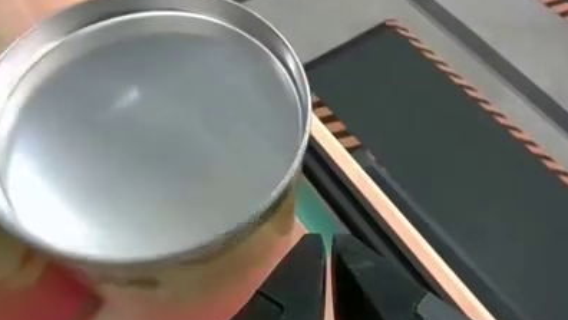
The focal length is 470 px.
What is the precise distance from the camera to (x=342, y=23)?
1.63 m

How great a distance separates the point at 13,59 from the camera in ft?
0.37

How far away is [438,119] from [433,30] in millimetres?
401

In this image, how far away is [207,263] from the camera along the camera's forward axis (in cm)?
11.0

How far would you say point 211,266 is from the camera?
0.11 m

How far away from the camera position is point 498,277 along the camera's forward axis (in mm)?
1143

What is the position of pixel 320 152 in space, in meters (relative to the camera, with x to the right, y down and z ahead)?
(0.029, -0.005, 0.365)

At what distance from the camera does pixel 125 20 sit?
12.6 centimetres

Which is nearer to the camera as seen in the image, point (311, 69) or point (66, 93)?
point (66, 93)

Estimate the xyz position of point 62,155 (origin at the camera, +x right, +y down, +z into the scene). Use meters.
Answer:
(-0.052, -0.001, 0.111)

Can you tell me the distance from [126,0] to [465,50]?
1.63m

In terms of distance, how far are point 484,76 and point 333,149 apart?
4.366ft

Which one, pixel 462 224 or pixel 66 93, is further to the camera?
pixel 462 224

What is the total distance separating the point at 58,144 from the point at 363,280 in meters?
0.08

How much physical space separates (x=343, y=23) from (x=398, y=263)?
1423 mm

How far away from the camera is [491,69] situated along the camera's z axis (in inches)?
60.66

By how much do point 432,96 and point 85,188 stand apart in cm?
144.5

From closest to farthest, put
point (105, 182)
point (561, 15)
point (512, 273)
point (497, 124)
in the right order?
point (105, 182) < point (512, 273) < point (497, 124) < point (561, 15)

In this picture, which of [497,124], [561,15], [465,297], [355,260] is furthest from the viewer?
[561,15]

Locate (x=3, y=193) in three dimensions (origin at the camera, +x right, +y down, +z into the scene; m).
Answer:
(-0.059, 0.007, 0.099)

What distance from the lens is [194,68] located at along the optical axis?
0.12 m

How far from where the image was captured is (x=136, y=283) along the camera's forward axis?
0.11 m

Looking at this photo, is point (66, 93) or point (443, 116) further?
point (443, 116)
